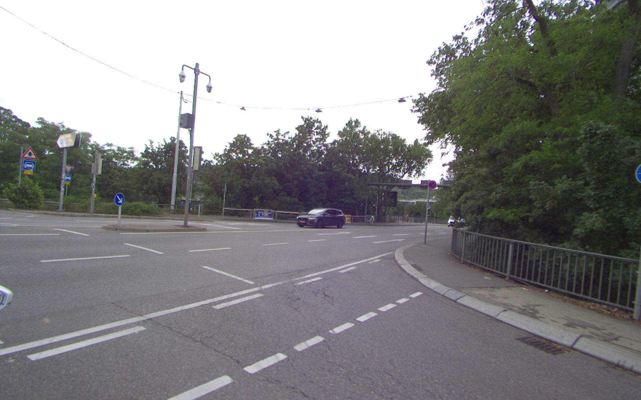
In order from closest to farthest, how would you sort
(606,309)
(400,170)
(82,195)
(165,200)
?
1. (606,309)
2. (82,195)
3. (165,200)
4. (400,170)

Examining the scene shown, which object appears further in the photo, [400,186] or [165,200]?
[400,186]

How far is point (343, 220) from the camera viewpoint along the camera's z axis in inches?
1007

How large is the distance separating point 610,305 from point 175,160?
35.1 m

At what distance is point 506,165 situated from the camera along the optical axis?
1040cm

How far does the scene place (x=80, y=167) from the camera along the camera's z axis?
102 ft

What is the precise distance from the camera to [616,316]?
19.1 feet

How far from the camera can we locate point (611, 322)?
18.1ft

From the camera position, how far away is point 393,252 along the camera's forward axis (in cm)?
1270

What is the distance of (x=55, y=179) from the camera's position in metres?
30.1

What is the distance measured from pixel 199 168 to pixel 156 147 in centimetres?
2368

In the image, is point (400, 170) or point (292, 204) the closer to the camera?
point (292, 204)

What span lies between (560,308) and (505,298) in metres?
0.89

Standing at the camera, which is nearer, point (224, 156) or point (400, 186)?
point (224, 156)

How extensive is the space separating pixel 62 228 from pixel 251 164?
23053 millimetres

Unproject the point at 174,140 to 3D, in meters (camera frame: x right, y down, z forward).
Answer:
(-15.03, -6.74, 33.63)

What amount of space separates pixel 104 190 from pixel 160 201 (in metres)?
5.12

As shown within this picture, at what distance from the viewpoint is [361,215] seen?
4795 cm

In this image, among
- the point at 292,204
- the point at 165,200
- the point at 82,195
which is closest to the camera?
the point at 82,195

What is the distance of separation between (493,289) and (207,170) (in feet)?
114

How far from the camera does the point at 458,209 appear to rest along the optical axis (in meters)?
10.8

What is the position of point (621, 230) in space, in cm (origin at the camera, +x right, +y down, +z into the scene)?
(633, 44, 695)

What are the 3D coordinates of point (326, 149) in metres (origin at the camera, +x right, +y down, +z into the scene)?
(0.57, -7.37, 42.60)
